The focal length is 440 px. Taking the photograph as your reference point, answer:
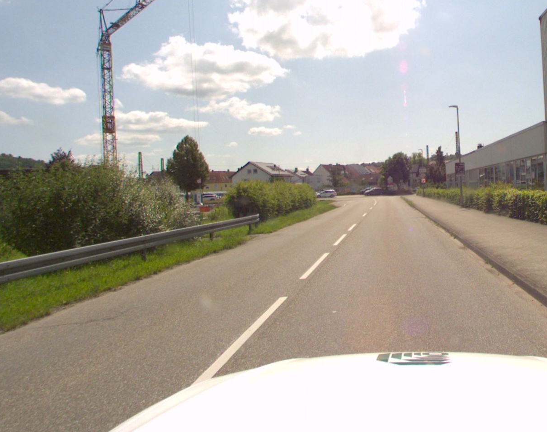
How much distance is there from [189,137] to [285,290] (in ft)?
243

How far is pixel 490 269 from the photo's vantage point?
7.28 m

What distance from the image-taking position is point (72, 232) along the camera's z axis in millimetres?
11385

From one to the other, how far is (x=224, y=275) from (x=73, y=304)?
7.88 ft

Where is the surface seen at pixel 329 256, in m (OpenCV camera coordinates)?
(1.35, 0.93, 10.38)

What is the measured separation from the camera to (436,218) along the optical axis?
61.1ft

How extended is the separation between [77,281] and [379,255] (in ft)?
18.8

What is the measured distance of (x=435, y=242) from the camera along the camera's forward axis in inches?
449

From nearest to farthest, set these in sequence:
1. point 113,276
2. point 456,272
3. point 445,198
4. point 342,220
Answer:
point 456,272, point 113,276, point 342,220, point 445,198

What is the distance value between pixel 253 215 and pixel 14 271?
11.8m

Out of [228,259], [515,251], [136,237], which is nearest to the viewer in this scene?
[515,251]

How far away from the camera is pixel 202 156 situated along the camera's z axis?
7985cm

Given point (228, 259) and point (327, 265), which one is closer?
point (327, 265)

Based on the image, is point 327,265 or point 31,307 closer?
point 31,307

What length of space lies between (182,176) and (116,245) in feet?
220

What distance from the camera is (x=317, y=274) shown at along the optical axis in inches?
322

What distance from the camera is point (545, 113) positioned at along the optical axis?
59.1ft

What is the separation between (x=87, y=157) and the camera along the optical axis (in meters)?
12.8

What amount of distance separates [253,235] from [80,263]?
29.3ft

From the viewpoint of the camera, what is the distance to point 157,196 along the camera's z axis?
14.0 m

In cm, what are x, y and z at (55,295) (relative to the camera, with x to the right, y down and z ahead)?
(-323, 120, 845)

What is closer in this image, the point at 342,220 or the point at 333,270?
the point at 333,270

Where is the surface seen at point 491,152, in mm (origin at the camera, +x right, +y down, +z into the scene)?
(15534, -4410, 28746)
